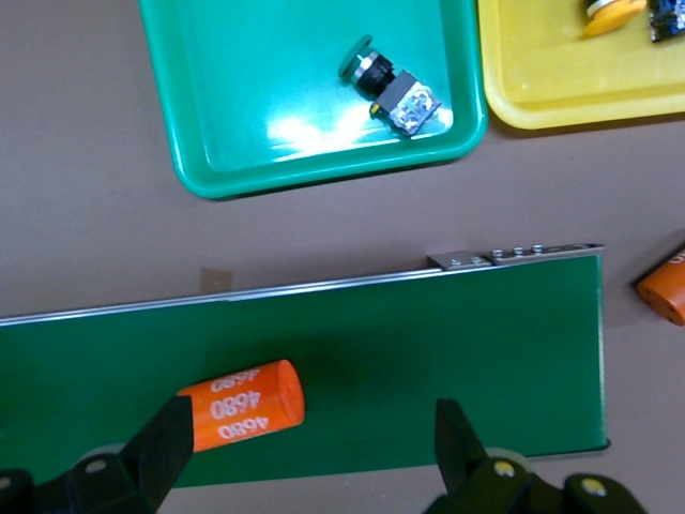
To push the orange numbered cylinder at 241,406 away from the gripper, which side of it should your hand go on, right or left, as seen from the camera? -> right
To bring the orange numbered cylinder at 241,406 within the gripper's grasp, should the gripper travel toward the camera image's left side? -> yes
